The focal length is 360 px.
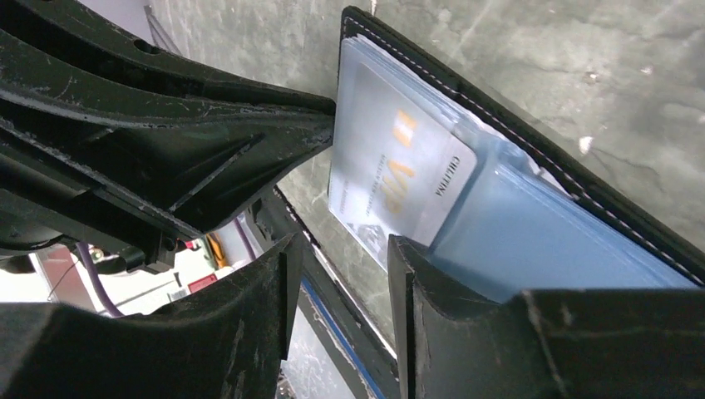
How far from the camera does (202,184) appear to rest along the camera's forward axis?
149mm

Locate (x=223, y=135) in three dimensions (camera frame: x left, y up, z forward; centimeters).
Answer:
(5.4, 2.5, 14.3)

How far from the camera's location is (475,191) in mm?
105

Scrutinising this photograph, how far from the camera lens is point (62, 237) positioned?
16.1 centimetres

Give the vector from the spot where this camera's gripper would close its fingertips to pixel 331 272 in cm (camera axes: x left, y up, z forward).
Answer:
(1.4, -3.4, 10.6)

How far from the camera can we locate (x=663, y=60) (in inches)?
2.59

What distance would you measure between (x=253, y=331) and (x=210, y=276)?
2.340 feet

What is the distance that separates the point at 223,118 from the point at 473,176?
9.1 cm

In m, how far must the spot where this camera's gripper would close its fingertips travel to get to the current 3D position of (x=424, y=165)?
0.050

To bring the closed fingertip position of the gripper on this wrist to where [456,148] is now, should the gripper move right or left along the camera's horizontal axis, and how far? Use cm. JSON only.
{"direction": "right", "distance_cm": 3.4}

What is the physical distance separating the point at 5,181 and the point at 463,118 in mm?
141

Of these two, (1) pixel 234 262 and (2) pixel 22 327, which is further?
(1) pixel 234 262

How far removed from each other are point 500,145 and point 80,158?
0.132 metres

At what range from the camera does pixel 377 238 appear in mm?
165

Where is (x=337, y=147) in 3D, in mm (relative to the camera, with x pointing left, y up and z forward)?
(10, 22, 159)

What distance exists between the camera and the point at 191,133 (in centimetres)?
13.8

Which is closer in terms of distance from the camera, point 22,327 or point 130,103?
point 22,327

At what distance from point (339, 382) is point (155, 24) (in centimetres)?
53.2

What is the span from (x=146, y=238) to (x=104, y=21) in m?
0.086

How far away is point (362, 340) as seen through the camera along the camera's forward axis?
0.819 feet

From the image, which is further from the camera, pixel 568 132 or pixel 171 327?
pixel 568 132

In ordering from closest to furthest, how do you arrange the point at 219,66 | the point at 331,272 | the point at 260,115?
1. the point at 260,115
2. the point at 331,272
3. the point at 219,66

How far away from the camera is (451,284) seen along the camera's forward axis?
0.291 feet

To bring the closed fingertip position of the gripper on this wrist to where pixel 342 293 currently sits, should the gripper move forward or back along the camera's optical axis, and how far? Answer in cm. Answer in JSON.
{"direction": "forward", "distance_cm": 10.0}

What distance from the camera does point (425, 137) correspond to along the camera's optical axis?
113 mm

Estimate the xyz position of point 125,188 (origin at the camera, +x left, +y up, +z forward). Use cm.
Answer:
(8.6, 0.4, 13.2)

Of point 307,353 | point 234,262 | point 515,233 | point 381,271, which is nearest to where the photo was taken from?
point 515,233
